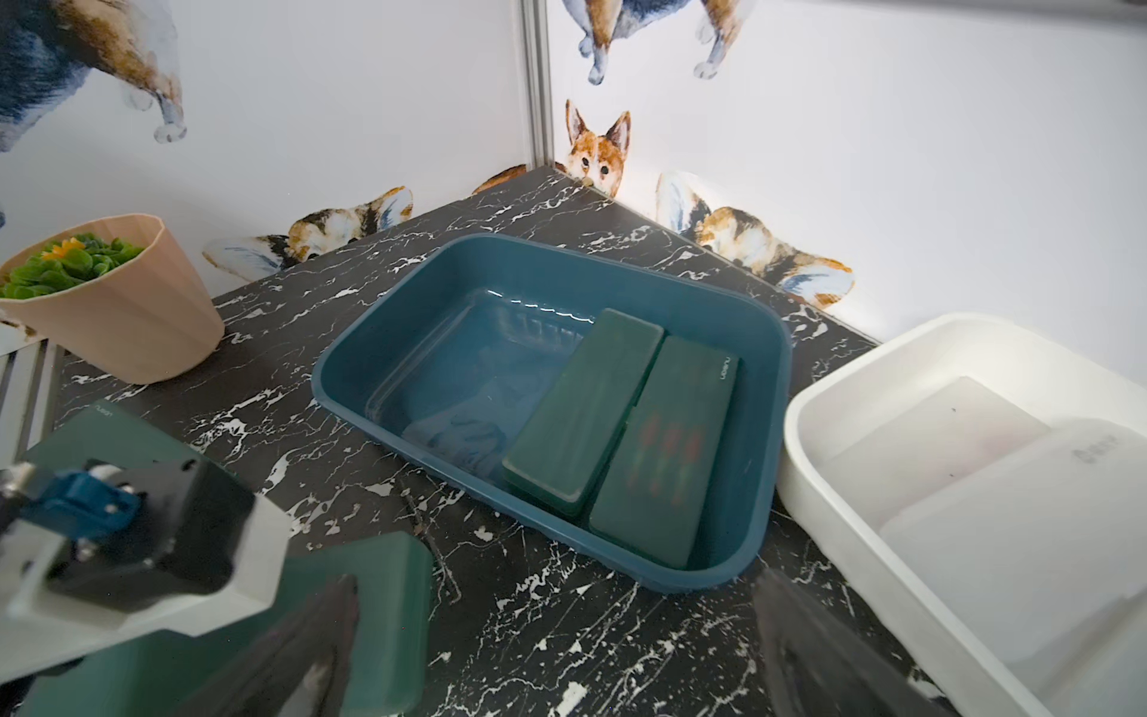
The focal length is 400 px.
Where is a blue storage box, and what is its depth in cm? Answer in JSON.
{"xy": [439, 371], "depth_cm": 41.2}
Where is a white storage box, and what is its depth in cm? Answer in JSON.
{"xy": [969, 389], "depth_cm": 32.8}
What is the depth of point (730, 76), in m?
0.451
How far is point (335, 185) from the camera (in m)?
0.588
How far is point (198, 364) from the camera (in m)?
0.444
